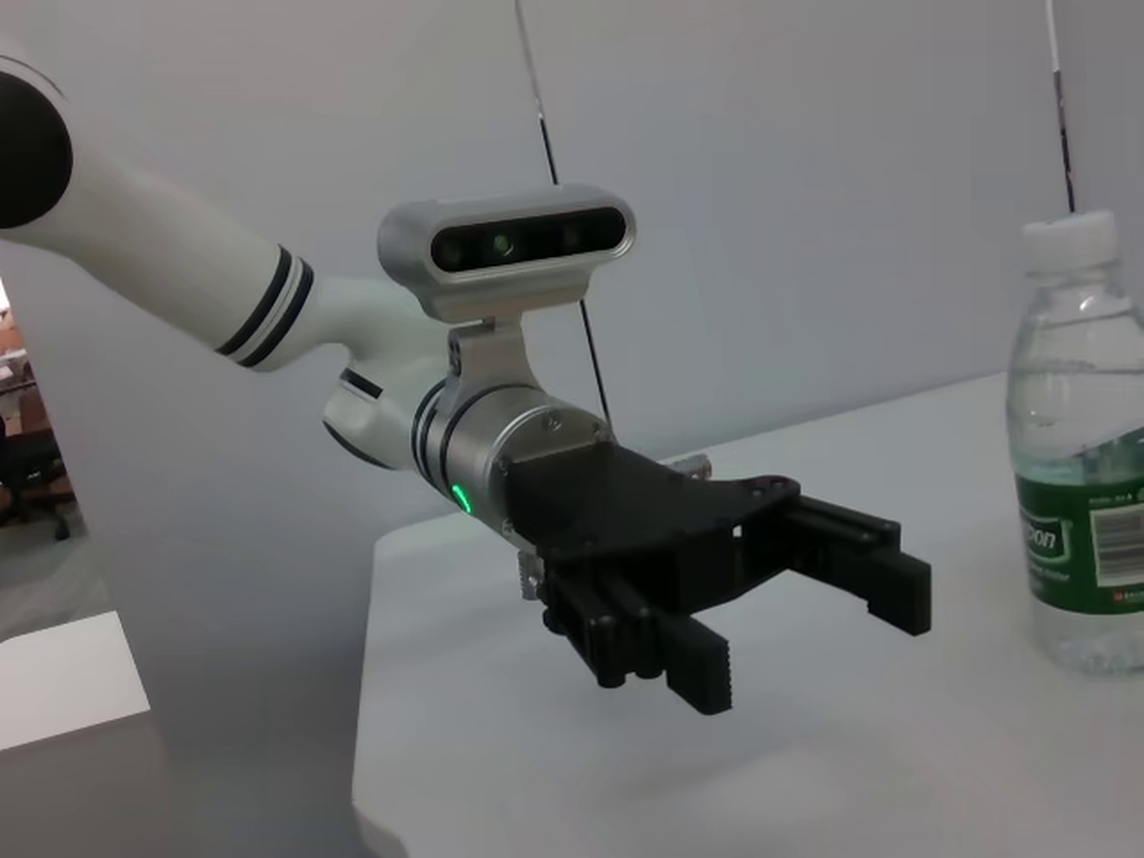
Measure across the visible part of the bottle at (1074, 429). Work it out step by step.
Real span ≈ 18.0 cm
Edges: (1074, 215), (1074, 669)
Span in pixels = 669 − 215 = 454 px
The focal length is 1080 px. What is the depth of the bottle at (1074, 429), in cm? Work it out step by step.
Depth = focal length × real span / span in pixels = 1080 × 18.0 / 454 = 42.8 cm
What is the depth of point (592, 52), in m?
0.798
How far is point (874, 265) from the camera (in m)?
0.869
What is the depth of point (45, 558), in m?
3.156
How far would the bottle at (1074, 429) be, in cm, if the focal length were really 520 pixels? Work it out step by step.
Depth = focal length × real span / span in pixels = 520 × 18.0 / 454 = 20.6 cm
